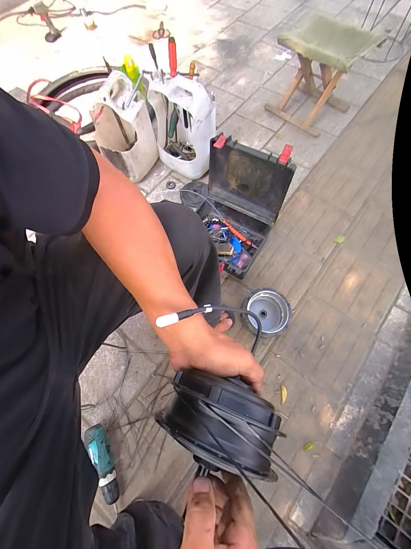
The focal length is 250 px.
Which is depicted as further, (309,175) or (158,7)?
(158,7)

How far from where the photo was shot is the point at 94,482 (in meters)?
0.41

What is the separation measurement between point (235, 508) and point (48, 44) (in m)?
2.35

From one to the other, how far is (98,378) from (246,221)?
0.74m

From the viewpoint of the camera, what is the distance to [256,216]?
0.87 m

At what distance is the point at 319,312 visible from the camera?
82.8 cm

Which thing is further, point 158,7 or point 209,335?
point 158,7

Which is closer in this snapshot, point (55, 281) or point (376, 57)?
point (55, 281)

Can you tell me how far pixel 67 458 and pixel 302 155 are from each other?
1.23 meters

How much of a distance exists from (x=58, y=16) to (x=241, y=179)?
6.121ft

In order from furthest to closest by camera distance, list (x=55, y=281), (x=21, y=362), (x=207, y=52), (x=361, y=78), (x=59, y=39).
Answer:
(x=59, y=39) → (x=207, y=52) → (x=361, y=78) → (x=55, y=281) → (x=21, y=362)

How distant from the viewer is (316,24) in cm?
91.1

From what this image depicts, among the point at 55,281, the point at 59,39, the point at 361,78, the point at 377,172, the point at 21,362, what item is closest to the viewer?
the point at 21,362

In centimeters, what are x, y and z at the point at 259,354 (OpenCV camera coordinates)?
(17.3, 25.2, 78.5)

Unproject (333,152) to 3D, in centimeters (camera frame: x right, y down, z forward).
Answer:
(55.4, -52.6, 107.2)

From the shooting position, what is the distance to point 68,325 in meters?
0.39

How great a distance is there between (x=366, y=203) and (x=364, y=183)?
99 millimetres

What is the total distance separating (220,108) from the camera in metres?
1.23

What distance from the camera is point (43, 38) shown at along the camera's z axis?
5.052ft

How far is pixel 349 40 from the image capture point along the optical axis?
94.8 cm

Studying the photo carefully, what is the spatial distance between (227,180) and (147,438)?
856mm

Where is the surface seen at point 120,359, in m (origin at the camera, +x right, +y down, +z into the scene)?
(-0.275, 0.278, 0.805)

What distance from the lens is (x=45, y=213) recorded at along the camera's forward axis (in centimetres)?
22.7
